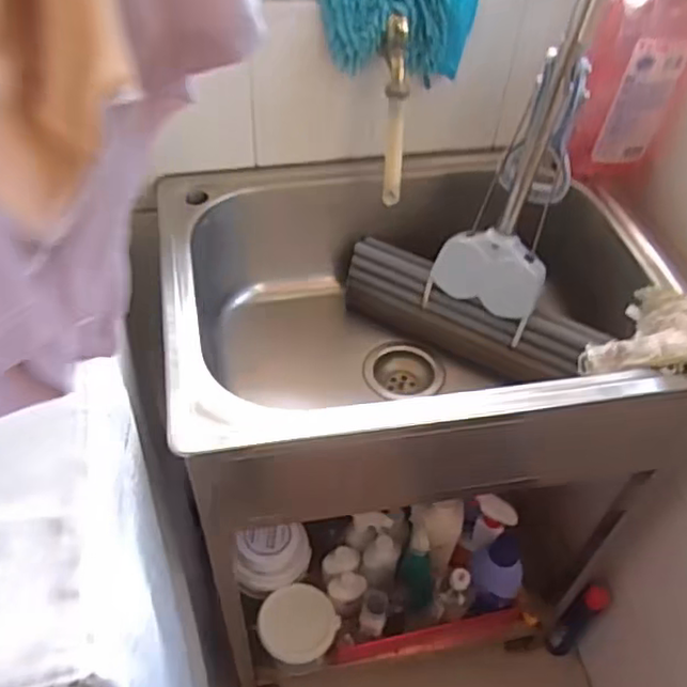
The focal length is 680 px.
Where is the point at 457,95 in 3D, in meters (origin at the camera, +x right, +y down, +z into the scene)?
(0.144, -0.312, 0.910)

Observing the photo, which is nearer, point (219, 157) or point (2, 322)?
point (2, 322)

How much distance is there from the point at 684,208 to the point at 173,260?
24.56 inches

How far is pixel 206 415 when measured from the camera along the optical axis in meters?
0.637

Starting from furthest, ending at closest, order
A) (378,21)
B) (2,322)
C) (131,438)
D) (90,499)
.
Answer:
(378,21), (131,438), (90,499), (2,322)

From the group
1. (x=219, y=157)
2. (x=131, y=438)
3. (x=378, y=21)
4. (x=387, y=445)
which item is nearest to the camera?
(x=131, y=438)

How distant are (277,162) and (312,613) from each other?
26.50 inches

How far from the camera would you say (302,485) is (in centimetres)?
102.3

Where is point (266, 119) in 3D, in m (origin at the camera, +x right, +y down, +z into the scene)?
(-0.096, -0.273, 0.872)

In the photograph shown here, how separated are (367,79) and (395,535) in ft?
2.235

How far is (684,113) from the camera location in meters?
0.866

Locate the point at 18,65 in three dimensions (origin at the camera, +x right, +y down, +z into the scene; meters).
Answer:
(-0.103, -0.087, 0.225)

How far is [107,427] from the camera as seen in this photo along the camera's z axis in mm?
562

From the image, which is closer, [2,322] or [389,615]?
[2,322]

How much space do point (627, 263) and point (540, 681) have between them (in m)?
0.815

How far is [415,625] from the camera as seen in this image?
1149 mm

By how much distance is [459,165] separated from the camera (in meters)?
0.949

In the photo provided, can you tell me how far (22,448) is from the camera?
0.540 m

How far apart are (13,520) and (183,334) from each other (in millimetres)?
270

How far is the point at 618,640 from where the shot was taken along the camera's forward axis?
108.4 centimetres

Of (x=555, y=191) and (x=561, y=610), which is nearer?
(x=555, y=191)

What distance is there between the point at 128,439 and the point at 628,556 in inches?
31.74

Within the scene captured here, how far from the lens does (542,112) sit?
0.792 meters
